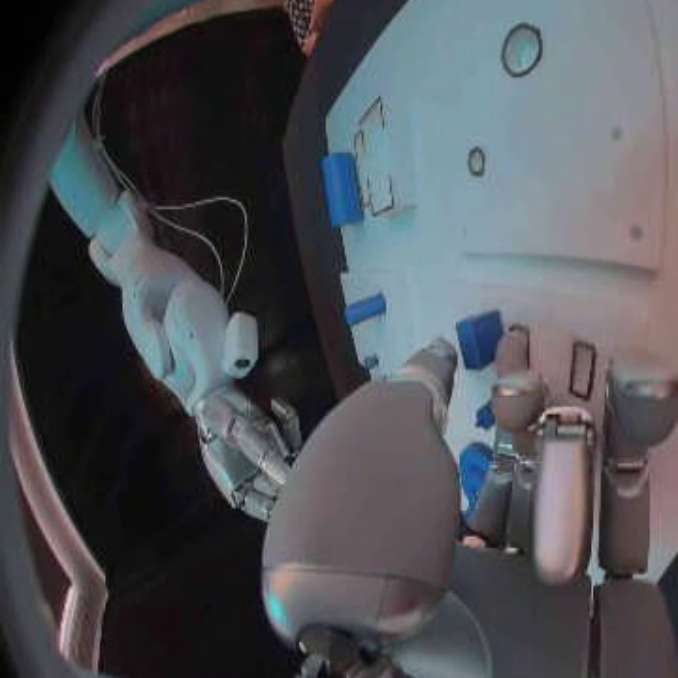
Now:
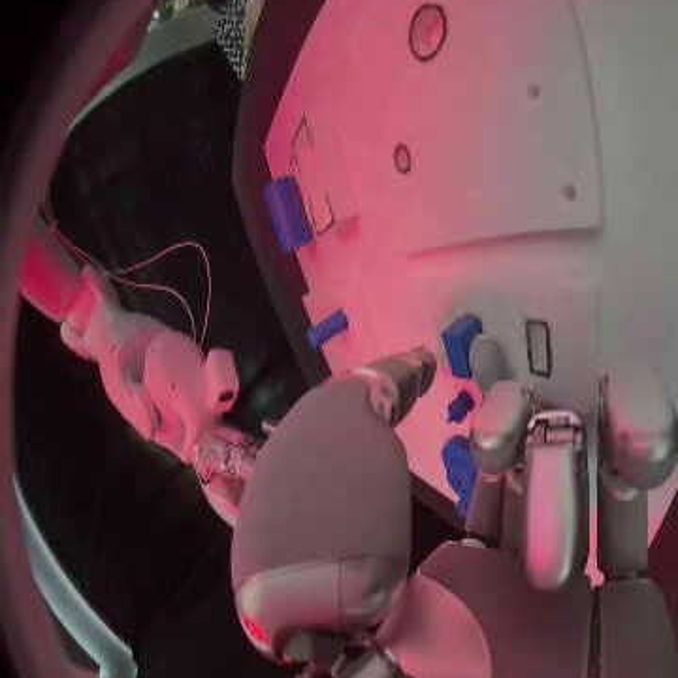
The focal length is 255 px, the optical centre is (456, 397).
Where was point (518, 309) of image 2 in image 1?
[568, 330]
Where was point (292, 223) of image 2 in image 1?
[344, 199]
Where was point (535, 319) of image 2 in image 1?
[584, 342]
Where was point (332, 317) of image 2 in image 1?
[369, 300]
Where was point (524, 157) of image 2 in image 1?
[598, 190]
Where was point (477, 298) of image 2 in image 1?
[529, 311]
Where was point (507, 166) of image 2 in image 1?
[581, 195]
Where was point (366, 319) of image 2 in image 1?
[405, 308]
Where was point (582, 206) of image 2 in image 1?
[645, 248]
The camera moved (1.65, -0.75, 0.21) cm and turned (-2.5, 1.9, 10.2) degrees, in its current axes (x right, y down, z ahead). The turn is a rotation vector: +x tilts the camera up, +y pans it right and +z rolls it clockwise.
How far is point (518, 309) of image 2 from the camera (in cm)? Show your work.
Match in image 1: (568, 330)
Lens distortion: too large to triangulate
Estimated depth: about 11.5 cm
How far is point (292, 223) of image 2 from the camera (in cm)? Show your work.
Match in image 1: (344, 199)
Lens distortion: too large to triangulate
Estimated depth: about 18.8 cm
